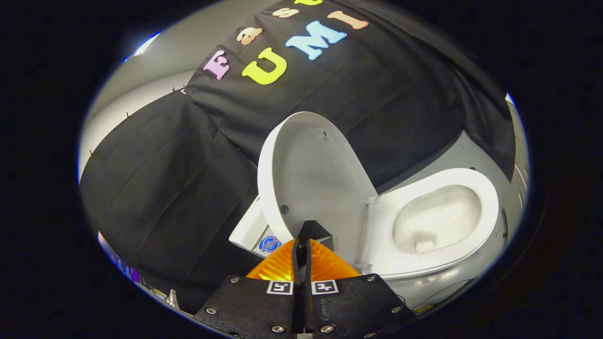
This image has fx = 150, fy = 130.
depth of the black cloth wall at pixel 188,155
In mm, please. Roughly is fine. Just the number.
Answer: 879
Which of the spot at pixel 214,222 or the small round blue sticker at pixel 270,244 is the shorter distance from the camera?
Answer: small round blue sticker at pixel 270,244
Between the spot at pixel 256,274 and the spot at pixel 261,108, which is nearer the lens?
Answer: spot at pixel 256,274
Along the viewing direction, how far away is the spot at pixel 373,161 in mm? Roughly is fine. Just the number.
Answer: 1060
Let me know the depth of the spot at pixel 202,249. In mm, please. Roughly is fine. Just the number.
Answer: 759
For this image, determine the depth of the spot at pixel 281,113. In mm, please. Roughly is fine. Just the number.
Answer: 997
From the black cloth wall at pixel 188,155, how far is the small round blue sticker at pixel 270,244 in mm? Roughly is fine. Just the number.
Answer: 1035
